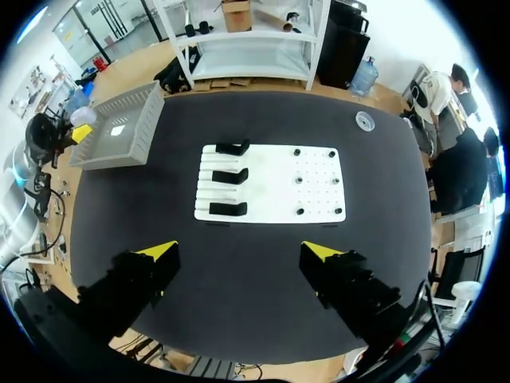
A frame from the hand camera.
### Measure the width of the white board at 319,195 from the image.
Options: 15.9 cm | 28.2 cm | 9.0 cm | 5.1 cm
15.9 cm

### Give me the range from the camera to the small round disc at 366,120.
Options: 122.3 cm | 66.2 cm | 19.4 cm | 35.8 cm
35.8 cm

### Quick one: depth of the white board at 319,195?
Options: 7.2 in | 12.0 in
12.0 in

